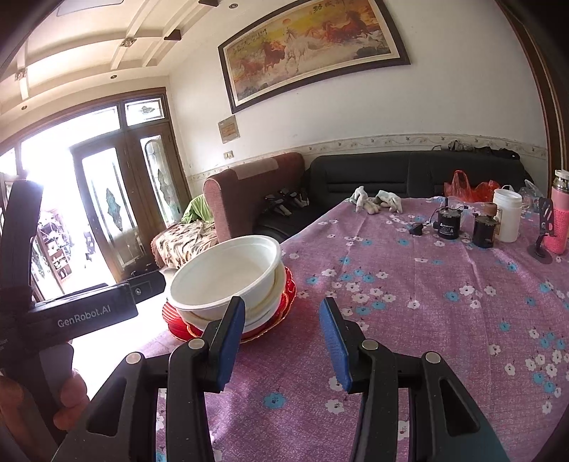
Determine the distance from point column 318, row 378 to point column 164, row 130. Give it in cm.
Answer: 364.3cm.
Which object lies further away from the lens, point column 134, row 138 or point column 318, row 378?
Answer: Point column 134, row 138.
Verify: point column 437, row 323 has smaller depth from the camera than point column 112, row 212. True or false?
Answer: True.
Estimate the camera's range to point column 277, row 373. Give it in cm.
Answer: 22.0cm.
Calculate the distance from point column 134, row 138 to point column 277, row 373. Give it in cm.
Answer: 341.8cm.
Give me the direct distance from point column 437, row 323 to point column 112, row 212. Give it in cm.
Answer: 324.8cm.
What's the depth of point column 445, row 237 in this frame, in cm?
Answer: 38.9cm.
